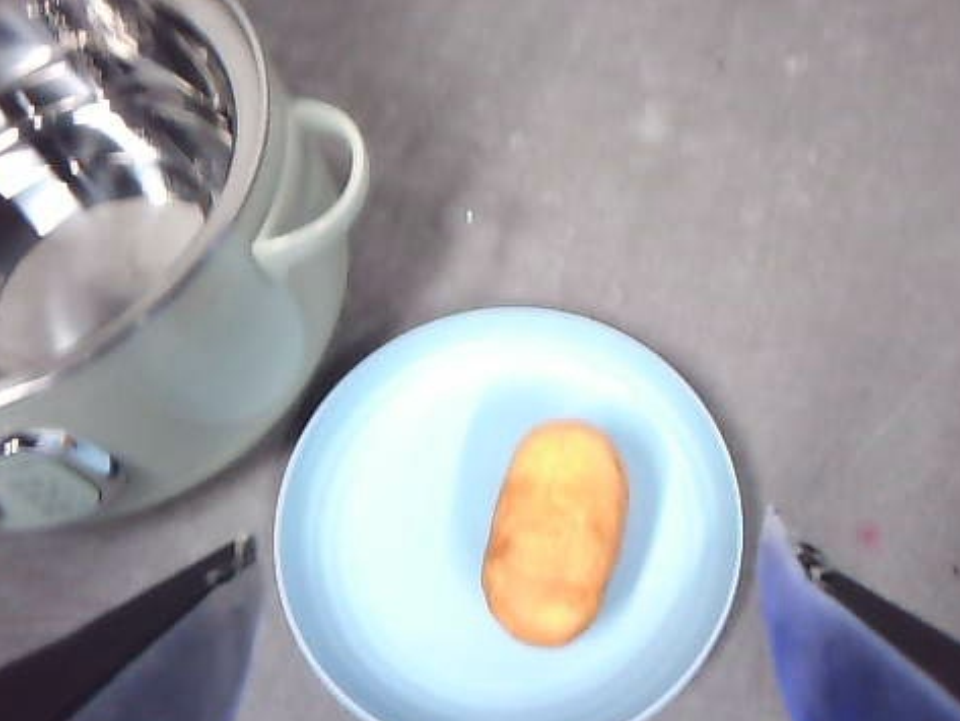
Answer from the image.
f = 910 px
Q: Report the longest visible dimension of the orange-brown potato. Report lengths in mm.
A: 88
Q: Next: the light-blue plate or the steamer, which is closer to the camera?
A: light-blue plate
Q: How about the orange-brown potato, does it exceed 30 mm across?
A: yes
